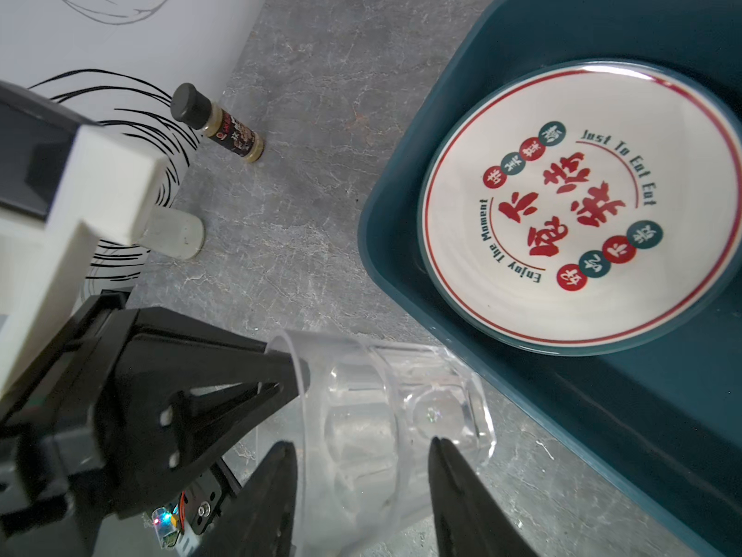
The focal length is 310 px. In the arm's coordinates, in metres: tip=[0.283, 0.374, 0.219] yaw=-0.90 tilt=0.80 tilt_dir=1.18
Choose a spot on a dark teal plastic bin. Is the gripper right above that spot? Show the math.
Dark teal plastic bin: pixel (687, 414)
Going straight down, the gripper lands at: (460, 384)
Offset right in the image: about 0.147 m
Offset up in the image: about -0.012 m
Image right, in the arm's axes = (cos(yaw), sin(yaw)) = (cos(-0.90), sin(-0.90)) = (0.622, -0.783)
Image up, in the arm's axes = (-sin(yaw), cos(yaw)) = (0.783, 0.622)
Move = offset right * image right + offset up * image up = 0.147 * (0.622, -0.783) + (-0.012) * (0.783, 0.622) = (0.082, -0.123) m
New position = tip + move = (0.283, 0.374) + (0.082, -0.123) = (0.365, 0.251) m
Distance to move = sqrt(0.082^2 + (-0.123)^2) = 0.148 m
Lined up (within 0.02 m)? 0.148 >= 0.02, so no
